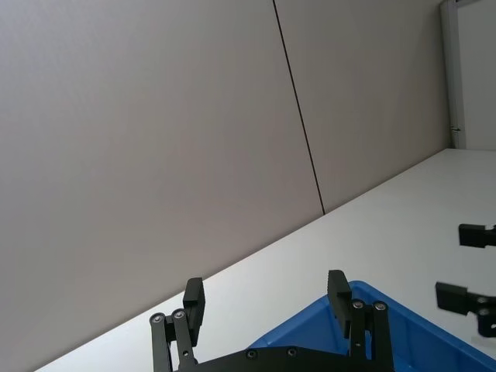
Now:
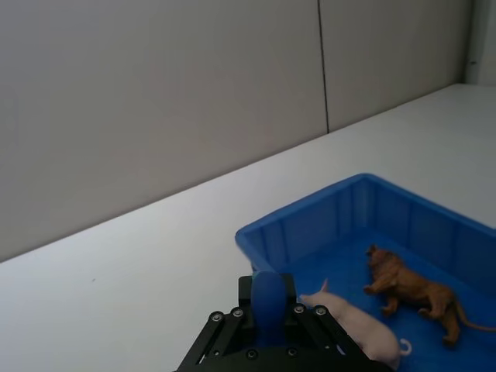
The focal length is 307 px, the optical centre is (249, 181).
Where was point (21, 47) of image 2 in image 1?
[16, 179]
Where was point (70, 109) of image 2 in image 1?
[63, 229]
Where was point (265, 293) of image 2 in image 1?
out of view
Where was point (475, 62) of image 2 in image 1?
[459, 129]
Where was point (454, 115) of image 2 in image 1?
[448, 186]
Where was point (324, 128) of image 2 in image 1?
[319, 209]
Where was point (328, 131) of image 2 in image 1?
[323, 212]
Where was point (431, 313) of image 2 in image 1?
out of view
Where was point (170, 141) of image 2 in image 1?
[163, 245]
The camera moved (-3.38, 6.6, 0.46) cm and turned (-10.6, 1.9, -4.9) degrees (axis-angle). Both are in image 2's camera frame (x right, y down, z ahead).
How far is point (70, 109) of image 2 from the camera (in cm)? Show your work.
Same point in image 1: (63, 229)
Lens distortion: small
With the camera's turn undone = (63, 229) rotated by (10.6, -1.9, 4.9) degrees = (49, 156)
Shift in y = 156 − 109 = 47 px
Pixels from centre = 156 − 181 = -25 px
Depth = (focal length × move down − pixels from centre × move ahead) / shift = (307 × 6.6 − (-25) × 0.46) / 47 = (2026.2 − (-11.5)) / 47 = 2037.7 / 47 = 43.4 cm
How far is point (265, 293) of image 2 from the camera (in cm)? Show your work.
Same point in image 1: out of view, so can't triangulate
Depth by eye ≈ 15.0 cm
